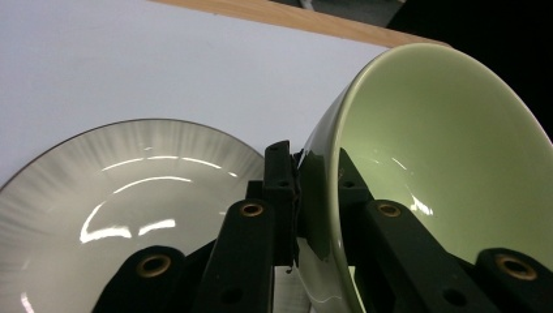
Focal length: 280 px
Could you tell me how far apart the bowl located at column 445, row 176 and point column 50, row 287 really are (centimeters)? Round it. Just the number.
24
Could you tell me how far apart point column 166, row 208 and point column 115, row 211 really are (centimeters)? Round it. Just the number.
3
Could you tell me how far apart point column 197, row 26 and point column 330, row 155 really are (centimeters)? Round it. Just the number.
30
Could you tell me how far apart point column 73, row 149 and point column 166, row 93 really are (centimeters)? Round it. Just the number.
10
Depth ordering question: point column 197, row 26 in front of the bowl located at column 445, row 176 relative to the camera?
No
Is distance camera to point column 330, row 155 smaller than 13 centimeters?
Yes
